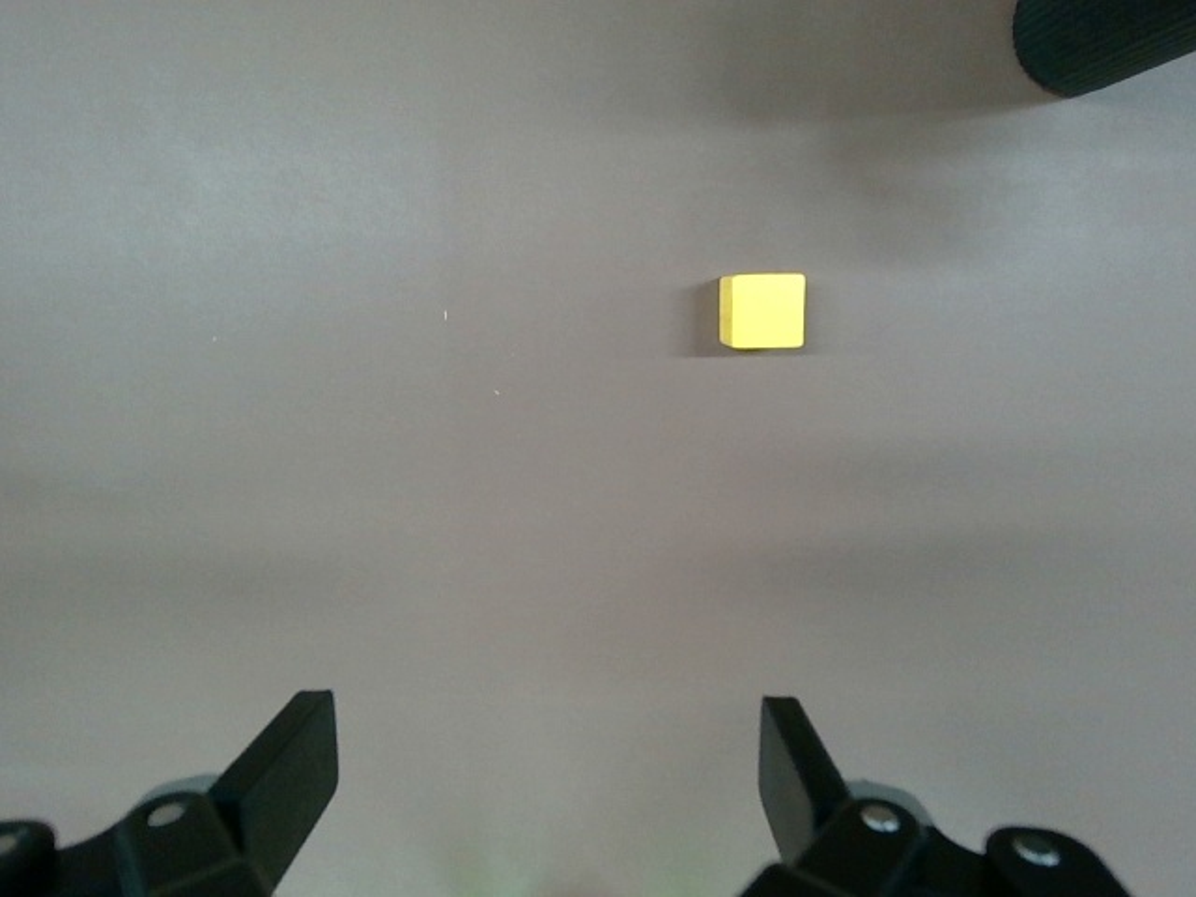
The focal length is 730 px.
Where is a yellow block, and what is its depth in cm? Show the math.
Position in the image: (761, 307)
Edge pixels: (762, 273), (762, 348)
Size in pixels = 348 - 273 = 75 px
Physical size ~ 5.0 cm
Distance from the camera = focal length * physical size / size in pixels = 730 * 5.0 / 75 = 48.7 cm
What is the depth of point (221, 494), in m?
0.562
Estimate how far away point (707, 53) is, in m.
0.497
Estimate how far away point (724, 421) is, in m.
0.554
